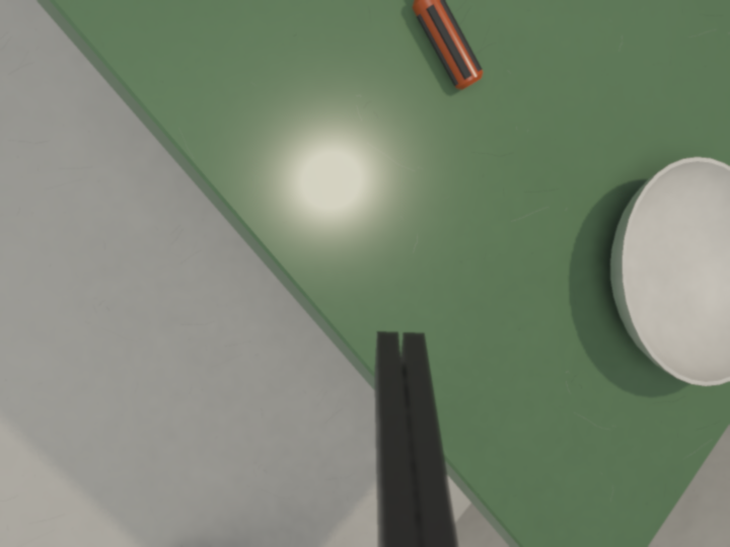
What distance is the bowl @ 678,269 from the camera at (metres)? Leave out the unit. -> 0.514
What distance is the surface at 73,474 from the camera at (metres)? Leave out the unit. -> 0.964
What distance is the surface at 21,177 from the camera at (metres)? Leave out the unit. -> 0.953
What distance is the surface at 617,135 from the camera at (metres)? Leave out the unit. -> 0.499
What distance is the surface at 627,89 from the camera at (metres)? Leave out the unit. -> 0.505
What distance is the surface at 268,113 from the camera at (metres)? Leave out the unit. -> 0.383
